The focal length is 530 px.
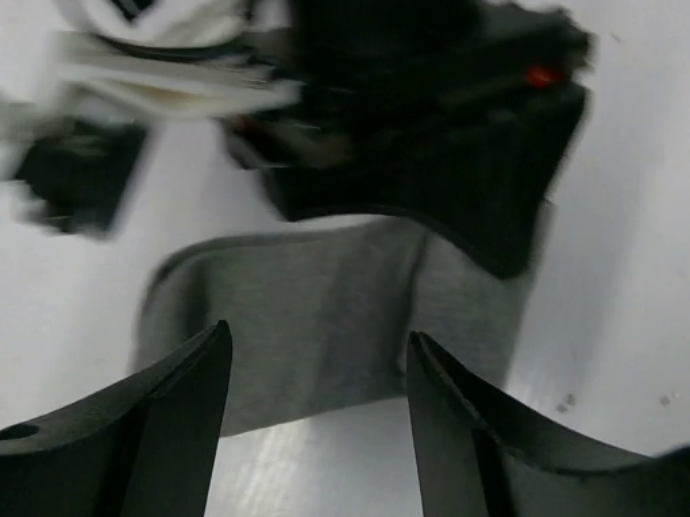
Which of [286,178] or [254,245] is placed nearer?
[286,178]

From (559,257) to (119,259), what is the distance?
20.4cm

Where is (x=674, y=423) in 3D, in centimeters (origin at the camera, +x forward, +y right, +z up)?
(21.9, 13.9, -6.9)

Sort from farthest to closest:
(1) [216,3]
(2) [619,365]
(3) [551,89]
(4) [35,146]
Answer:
(1) [216,3] → (2) [619,365] → (3) [551,89] → (4) [35,146]

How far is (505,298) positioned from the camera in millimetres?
209

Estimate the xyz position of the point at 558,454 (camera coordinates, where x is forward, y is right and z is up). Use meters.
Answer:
(0.068, 0.028, -0.026)

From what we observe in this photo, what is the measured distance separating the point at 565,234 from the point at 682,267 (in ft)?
0.167

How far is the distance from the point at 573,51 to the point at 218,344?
0.403 ft

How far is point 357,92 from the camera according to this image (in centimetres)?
12.0

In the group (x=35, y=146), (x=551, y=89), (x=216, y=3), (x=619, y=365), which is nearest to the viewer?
(x=35, y=146)

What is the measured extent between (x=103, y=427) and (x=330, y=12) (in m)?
0.101

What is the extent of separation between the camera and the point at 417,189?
0.153 metres

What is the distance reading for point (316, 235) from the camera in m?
0.241

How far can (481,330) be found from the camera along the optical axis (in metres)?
0.206

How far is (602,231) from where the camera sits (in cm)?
23.2

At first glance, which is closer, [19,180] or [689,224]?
[19,180]

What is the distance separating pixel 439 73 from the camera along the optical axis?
0.130 metres

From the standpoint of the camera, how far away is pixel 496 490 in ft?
0.214

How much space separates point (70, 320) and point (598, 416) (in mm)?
246

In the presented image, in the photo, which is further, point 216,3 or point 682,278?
point 216,3

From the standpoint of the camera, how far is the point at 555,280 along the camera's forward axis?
232 mm

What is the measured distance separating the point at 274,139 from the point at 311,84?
0.058 ft

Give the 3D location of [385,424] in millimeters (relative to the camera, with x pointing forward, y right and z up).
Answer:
(231, 18, -74)
